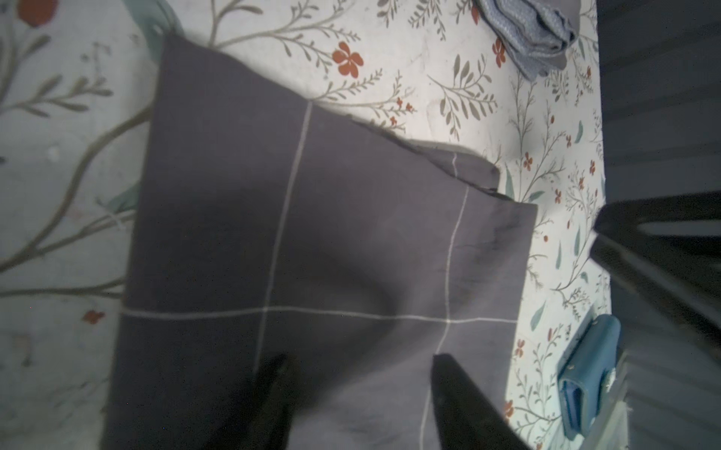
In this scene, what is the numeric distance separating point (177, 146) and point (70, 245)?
0.121 ft

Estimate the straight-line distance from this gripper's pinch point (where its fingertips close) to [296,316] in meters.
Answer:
0.030

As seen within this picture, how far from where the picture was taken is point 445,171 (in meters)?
0.139

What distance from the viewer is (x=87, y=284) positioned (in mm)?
70

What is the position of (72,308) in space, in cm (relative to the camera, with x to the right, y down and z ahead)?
(-7.8, 2.1, 6.8)

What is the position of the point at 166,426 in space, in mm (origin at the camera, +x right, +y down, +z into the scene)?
(-60, 59, 78)

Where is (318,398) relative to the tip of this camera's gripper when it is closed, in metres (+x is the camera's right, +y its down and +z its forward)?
(-0.017, 0.016, 0.007)

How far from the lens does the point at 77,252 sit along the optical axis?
6.9 centimetres

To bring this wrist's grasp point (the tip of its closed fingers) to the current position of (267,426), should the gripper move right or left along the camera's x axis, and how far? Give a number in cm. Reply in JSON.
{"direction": "left", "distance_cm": 2.6}

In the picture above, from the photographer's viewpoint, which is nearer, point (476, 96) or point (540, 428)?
point (476, 96)

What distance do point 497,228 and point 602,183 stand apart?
245mm

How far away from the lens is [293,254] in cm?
9.6

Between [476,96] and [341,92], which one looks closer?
[341,92]

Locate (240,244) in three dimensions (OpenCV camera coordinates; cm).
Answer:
(-4.1, 0.7, 8.7)

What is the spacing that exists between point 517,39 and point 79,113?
22.4 cm

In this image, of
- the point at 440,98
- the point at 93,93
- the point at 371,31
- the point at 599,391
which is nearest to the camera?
the point at 93,93

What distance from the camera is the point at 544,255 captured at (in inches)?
8.61

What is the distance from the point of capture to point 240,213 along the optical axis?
0.282 feet

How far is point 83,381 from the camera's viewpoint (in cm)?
7.0

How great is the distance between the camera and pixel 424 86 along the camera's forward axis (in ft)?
0.447

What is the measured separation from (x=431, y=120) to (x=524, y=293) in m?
0.153

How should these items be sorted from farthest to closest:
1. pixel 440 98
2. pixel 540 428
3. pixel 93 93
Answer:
pixel 540 428, pixel 440 98, pixel 93 93

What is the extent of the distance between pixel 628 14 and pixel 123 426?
526 mm

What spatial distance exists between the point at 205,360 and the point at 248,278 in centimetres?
2.7

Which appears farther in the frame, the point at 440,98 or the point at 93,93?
the point at 440,98

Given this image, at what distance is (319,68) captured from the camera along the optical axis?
0.340 ft

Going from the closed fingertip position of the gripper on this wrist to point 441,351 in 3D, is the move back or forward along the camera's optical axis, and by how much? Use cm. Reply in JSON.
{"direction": "forward", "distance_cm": 4.3}
